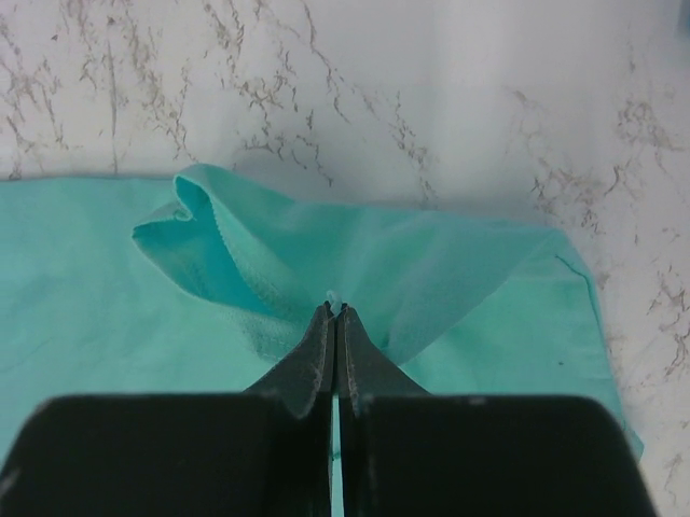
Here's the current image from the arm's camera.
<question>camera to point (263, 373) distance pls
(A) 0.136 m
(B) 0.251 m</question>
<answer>B</answer>
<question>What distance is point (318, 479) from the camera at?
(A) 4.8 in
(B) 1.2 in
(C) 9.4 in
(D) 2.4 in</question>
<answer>D</answer>
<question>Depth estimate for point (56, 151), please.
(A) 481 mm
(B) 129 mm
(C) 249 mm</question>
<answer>C</answer>
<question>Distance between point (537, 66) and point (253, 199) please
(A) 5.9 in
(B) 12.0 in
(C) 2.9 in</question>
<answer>A</answer>
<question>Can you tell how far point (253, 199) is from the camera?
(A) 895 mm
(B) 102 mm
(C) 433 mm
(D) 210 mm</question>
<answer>D</answer>
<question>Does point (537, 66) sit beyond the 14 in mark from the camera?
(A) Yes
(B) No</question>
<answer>B</answer>
